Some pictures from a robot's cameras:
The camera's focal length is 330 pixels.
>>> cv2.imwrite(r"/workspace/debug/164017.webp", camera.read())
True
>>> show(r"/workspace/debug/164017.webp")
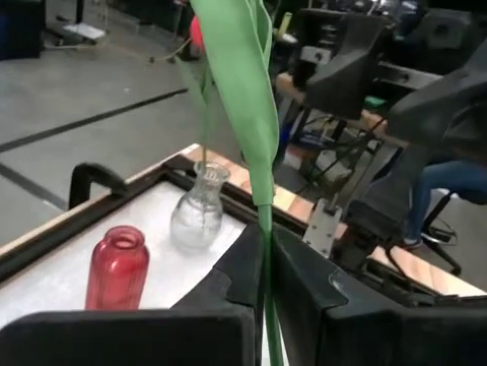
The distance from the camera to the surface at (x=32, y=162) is 184 centimetres.
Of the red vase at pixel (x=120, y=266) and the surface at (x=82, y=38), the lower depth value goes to the red vase at pixel (x=120, y=266).
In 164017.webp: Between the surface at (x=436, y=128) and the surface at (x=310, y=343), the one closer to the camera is the surface at (x=310, y=343).
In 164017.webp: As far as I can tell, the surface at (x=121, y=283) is 29 centimetres from the camera.
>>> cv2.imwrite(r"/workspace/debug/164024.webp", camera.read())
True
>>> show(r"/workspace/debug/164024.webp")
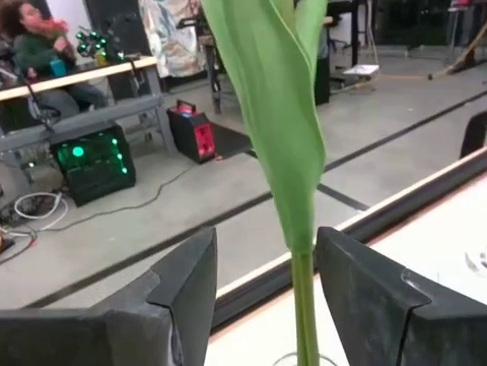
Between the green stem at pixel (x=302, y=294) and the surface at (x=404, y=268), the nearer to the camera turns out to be the surface at (x=404, y=268).
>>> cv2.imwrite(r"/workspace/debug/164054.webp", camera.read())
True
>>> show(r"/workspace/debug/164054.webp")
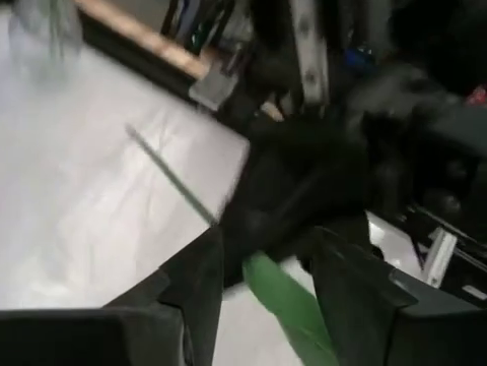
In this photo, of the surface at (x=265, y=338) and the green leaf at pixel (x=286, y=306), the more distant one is the surface at (x=265, y=338).
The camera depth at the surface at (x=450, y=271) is 58 centimetres.
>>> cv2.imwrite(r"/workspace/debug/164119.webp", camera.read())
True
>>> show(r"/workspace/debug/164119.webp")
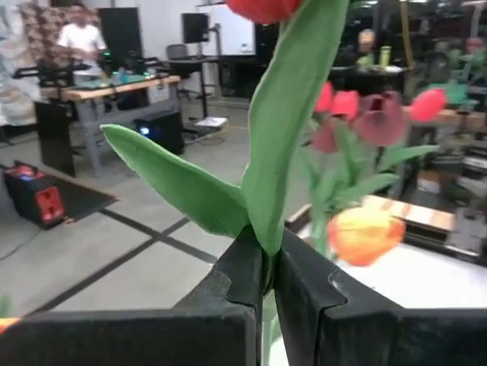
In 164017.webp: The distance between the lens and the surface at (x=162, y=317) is 3 centimetres.
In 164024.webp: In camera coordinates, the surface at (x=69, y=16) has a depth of 338 centimetres.
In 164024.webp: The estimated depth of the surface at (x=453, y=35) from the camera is 434 centimetres.
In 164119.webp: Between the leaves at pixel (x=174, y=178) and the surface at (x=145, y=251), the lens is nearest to the leaves at pixel (x=174, y=178).
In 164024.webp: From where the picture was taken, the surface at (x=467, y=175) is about 46 centimetres away.
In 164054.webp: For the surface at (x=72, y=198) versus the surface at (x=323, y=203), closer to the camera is the surface at (x=323, y=203).
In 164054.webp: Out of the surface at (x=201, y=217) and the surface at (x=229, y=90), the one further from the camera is the surface at (x=229, y=90).
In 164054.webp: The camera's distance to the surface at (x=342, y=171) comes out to 14 centimetres.
